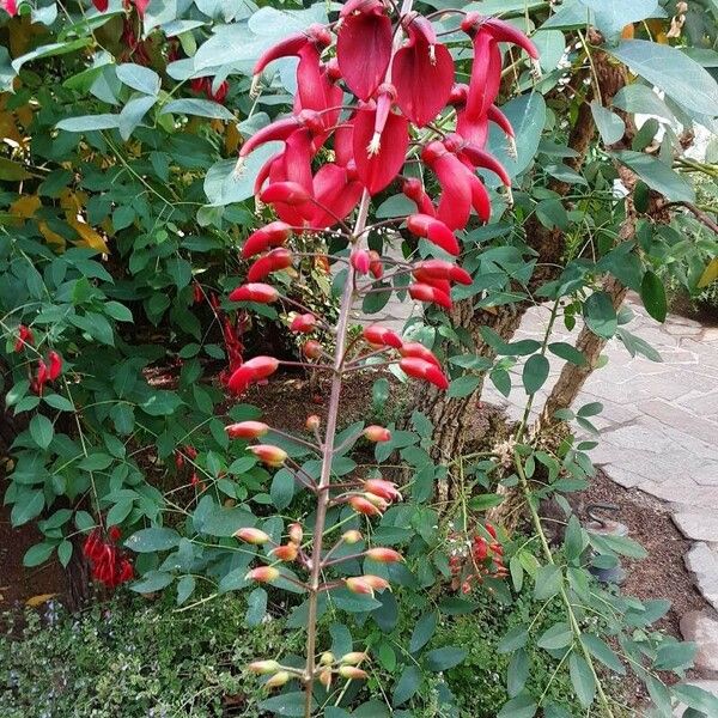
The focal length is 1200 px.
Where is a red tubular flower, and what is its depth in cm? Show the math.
Pixel: (421, 72)
Edges: (420, 16), (423, 126)
Size in pixels = sqrt((423 - 420)**2 + (126 - 16)**2) = 110 px
Physical size ~ 5.0 cm
Depth = focal length * physical size / size in pixels = 1200 * 5.0 / 110 = 54.5 cm
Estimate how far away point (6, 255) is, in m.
1.023
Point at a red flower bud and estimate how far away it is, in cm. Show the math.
Pixel: (424, 371)
Edges: (401, 360), (448, 383)
Size in pixels = sqrt((448 - 401)**2 + (383 - 360)**2) = 52 px
Physical size ~ 2.6 cm
Depth = focal length * physical size / size in pixels = 1200 * 2.6 / 52 = 60.0 cm
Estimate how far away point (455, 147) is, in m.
0.572
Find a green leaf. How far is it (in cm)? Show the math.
Pixel: (657, 176)
Edges: (614, 152), (694, 200)
Size in pixels = sqrt((694 - 614)**2 + (200 - 152)**2) = 93 px
Physical size ~ 5.3 cm
Depth = focal length * physical size / size in pixels = 1200 * 5.3 / 93 = 68.4 cm
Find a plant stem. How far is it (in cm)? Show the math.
Pixel: (326, 463)
Edges: (304, 715), (365, 190)
Size in pixels = sqrt((365 - 304)**2 + (715 - 190)**2) = 529 px
Physical size ~ 27.2 cm
Depth = focal length * physical size / size in pixels = 1200 * 27.2 / 529 = 61.7 cm
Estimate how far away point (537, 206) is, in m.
0.945
